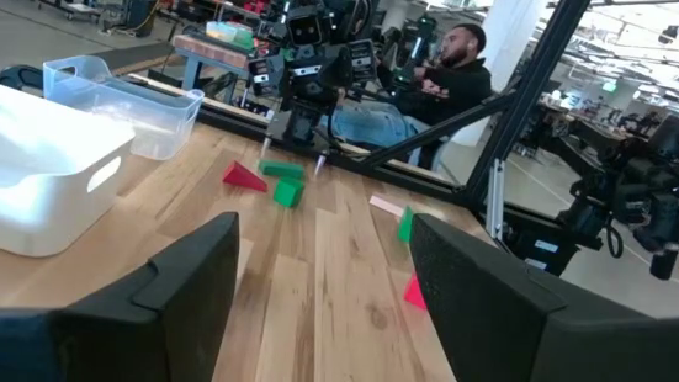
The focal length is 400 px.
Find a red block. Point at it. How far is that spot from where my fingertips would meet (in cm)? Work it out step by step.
Where the fingertips would meet: at (333, 234), depth ~ 11.0 cm
Red block: at (239, 176), depth ~ 56.5 cm
Ahead = object depth - fingertip depth = 56.5 - 11.0 = 45.5 cm
Right of the fingertips ~ -9.0 cm
Down from the fingertips ~ -0.1 cm
Total distance = sqrt(ahead**2 + right**2 + down**2) = sqrt(45.5**2 + (-9.0)**2 + (-0.1)**2) = 46.4 cm
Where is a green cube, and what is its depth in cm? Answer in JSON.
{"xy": [288, 189], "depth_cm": 55.2}
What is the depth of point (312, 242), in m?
0.48
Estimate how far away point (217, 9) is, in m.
4.06
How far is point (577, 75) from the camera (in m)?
3.80
